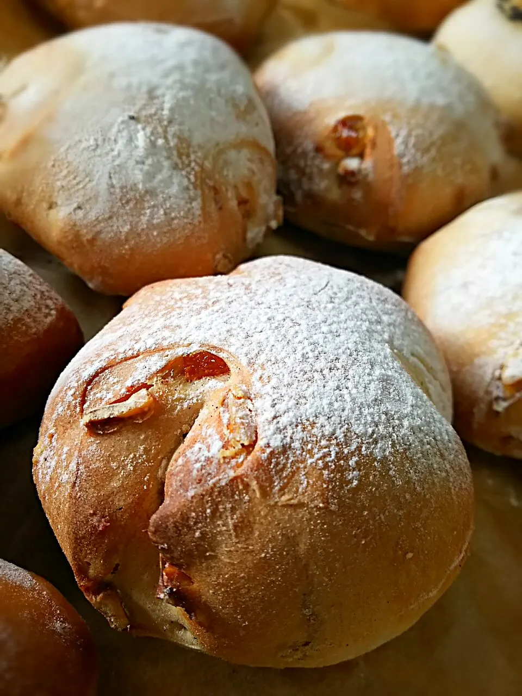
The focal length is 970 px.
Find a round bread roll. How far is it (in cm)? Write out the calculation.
Position in the image: (260, 465)
Edge pixels: (41, 434), (469, 497)
Size in the image = sqrt((469 - 41)**2 + (497 - 434)**2) = 433 px
Real size ~ 9.5 cm
Distance from the camera = focal length * real size / size in the image = 970 * 9.5 / 433 = 21.3 cm
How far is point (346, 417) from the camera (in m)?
0.210
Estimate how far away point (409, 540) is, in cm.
21.0
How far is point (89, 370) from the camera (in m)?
0.223
